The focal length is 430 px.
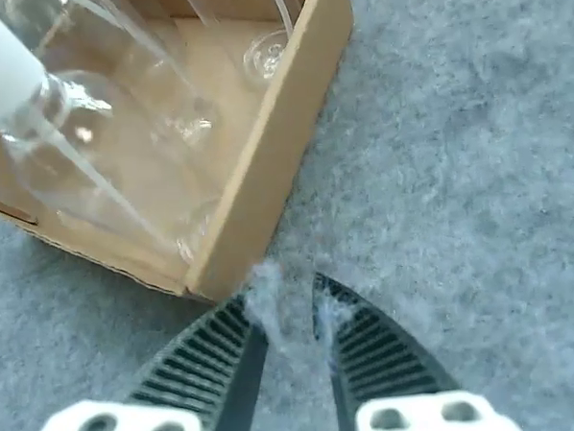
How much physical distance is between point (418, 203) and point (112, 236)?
0.147 metres

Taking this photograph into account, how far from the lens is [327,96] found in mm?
203

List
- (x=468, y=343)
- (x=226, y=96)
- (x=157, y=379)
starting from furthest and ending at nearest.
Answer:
(x=226, y=96), (x=468, y=343), (x=157, y=379)

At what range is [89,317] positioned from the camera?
0.680 ft

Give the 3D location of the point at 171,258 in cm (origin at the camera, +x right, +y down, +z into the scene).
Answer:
(-5.3, 2.0, 19.9)

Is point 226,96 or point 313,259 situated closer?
point 313,259

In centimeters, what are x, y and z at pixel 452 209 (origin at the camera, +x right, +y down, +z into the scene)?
(6.3, -0.2, 16.5)

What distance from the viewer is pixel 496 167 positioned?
16.4cm

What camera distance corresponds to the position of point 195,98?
0.232 meters

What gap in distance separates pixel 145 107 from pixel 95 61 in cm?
4.6

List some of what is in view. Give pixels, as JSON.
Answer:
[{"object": "clear bottle", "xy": [90, 153]}]

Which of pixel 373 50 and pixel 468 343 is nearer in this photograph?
pixel 468 343

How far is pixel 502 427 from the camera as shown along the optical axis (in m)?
0.074

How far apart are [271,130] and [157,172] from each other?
85mm

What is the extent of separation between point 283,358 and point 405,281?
5.5 cm

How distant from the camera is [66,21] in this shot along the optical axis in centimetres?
23.5

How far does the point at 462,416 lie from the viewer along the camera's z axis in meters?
0.080

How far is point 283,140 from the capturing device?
17.4 centimetres
